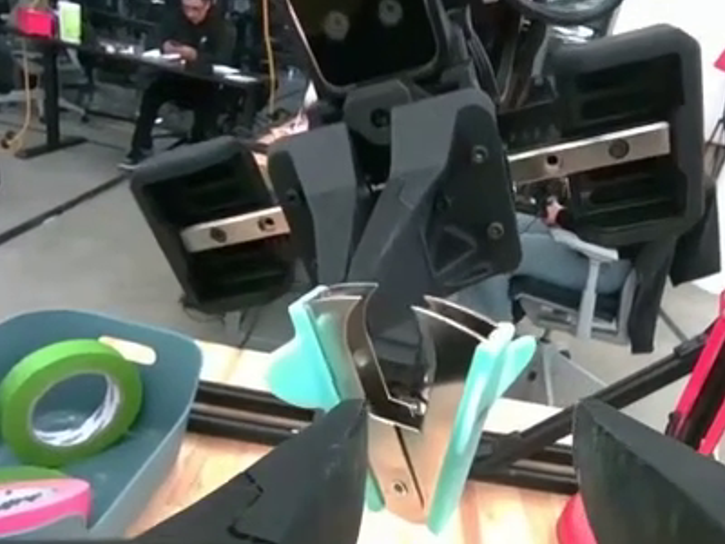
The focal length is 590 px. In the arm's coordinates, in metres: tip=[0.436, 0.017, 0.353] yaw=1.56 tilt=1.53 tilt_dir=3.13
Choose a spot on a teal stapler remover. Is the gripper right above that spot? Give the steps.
Teal stapler remover: at (401, 407)
Spot straight below the gripper: (474, 423)
Offset right in the picture ≈ -0.013 m
Offset up in the picture ≈ 0.018 m
Picture right, in the arm's axes = (cos(yaw), sin(yaw)) = (cos(1.56), sin(1.56)) = (0.011, 1.000)
Picture up, in the arm's axes = (-sin(yaw), cos(yaw)) = (-1.000, 0.011)
Move = offset right × picture right + offset up × picture up = -0.013 × (0.011, 1.000) + 0.018 × (-1.000, 0.011) = (-0.018, -0.013) m
New position = tip + move = (0.436, 0.017) + (-0.018, -0.013) = (0.418, 0.004) m
Distance to move = √((-0.018)² + (-0.013)²) = 0.022 m
Lined up (within 0.02 m)? 0.022 ≥ 0.02, so no
